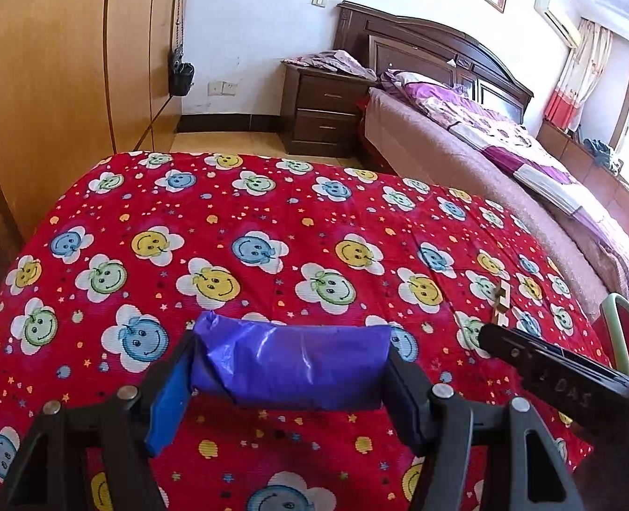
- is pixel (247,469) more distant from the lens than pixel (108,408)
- yes
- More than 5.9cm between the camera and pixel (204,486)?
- yes
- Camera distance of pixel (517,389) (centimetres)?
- Somewhere near 15.0cm.
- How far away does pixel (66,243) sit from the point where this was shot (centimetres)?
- I'd say 15.7cm.
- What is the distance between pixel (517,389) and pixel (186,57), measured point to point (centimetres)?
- Approximately 189.5cm.
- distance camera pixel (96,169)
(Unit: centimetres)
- 22.6cm or so.
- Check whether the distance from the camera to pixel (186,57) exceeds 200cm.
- no
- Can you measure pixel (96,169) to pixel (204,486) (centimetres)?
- roughly 29.6cm
